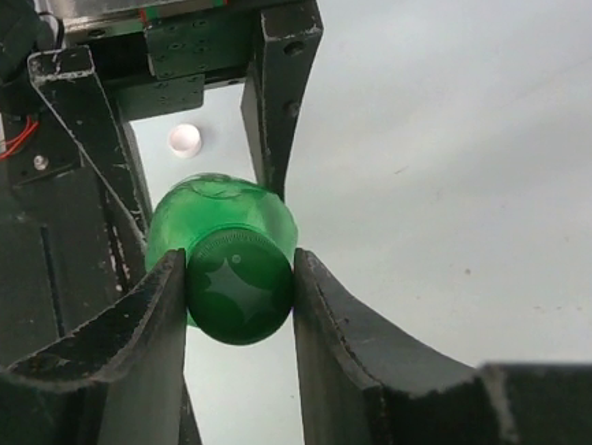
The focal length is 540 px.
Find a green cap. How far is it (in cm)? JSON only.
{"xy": [241, 275], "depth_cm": 13.3}
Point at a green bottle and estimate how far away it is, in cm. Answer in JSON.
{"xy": [234, 230], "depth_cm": 14.1}
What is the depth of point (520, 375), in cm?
3.4
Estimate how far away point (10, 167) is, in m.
0.529
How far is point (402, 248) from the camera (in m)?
0.449
